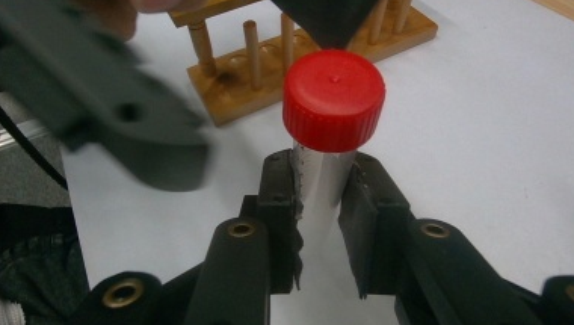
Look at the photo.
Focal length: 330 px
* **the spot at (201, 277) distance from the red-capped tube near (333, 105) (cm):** 3.6
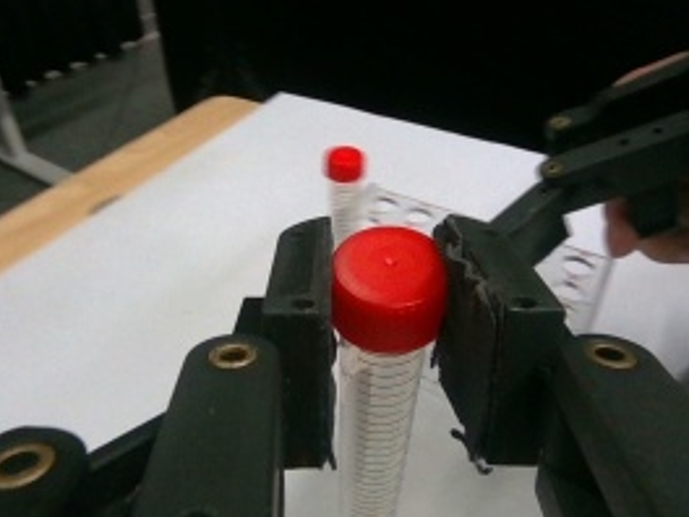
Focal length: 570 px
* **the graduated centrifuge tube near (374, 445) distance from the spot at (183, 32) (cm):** 151.6
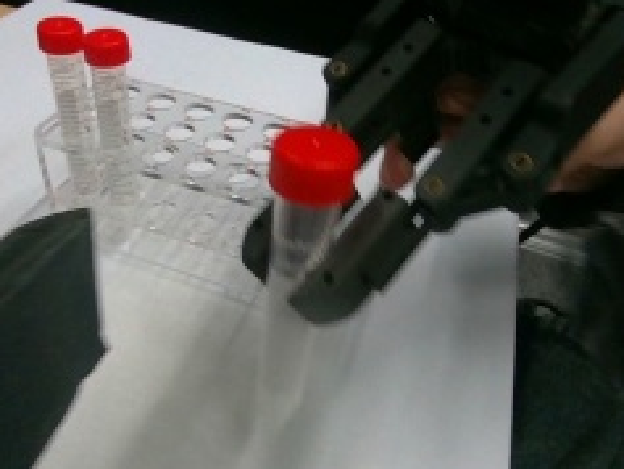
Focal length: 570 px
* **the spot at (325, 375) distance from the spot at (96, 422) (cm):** 10.9
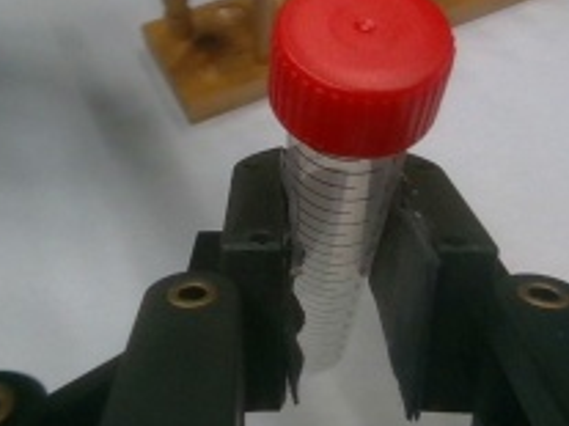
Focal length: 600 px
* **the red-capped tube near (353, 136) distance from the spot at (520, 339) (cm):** 2.8
